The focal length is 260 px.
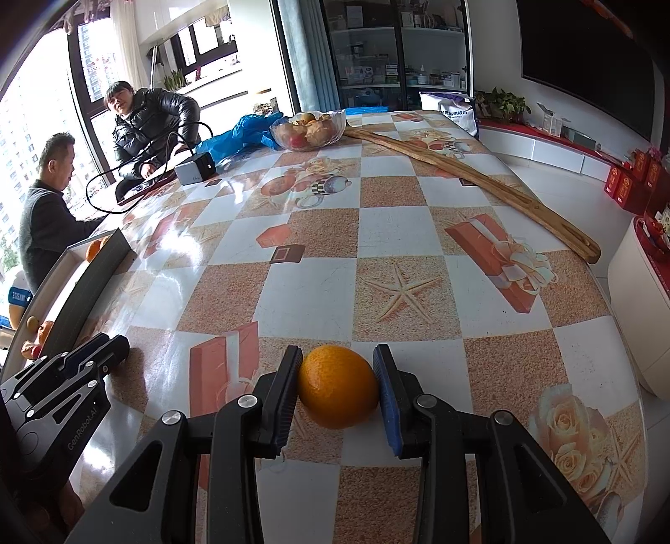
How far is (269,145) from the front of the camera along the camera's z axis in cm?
39.2

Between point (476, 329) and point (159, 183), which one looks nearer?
point (476, 329)

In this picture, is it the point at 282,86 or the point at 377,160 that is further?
the point at 282,86

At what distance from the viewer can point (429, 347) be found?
0.129m

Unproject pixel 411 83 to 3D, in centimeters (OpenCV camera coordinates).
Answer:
(49.6, -135.8, 129.2)

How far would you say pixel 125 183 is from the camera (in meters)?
1.036

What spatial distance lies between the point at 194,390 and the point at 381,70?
193.5 centimetres

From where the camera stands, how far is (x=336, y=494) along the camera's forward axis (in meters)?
0.086

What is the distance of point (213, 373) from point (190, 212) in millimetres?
238

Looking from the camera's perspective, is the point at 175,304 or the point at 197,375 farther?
the point at 175,304

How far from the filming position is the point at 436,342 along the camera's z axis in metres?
0.130

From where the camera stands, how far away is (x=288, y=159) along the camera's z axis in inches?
13.67

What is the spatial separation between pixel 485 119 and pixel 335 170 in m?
1.842

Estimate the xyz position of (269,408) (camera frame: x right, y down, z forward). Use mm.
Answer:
(-22, 39, 74)

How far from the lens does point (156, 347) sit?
15.0 cm

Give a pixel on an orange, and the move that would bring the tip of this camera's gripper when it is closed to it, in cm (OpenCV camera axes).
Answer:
(338, 387), offset (-0.1, 0.1, -3.8)

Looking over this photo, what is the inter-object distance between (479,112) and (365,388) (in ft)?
6.939

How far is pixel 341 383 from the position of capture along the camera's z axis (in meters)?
0.092
